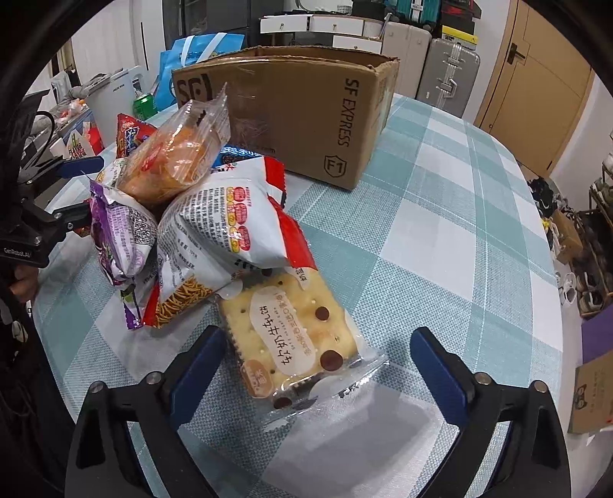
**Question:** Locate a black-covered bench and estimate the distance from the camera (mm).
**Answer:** This photo doesn't show any black-covered bench.

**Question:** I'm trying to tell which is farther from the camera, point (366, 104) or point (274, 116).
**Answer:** Point (274, 116).

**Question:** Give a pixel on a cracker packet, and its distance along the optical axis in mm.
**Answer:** (295, 333), 98 mm

